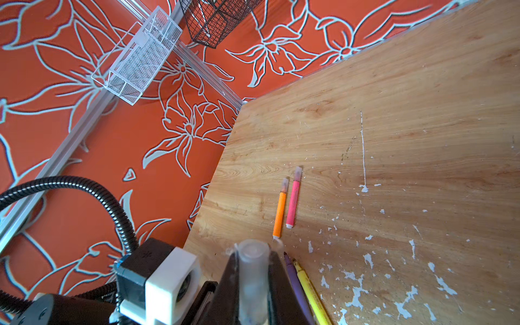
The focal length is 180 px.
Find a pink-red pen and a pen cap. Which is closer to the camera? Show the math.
Pink-red pen: pixel (289, 222), depth ≈ 38.4 cm
Pen cap: pixel (298, 168), depth ≈ 44.0 cm
Comparison: 38.4 < 44.0
Closer to the camera: pink-red pen
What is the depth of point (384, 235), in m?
0.274
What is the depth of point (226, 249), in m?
0.496
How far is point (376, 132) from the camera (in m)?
0.358
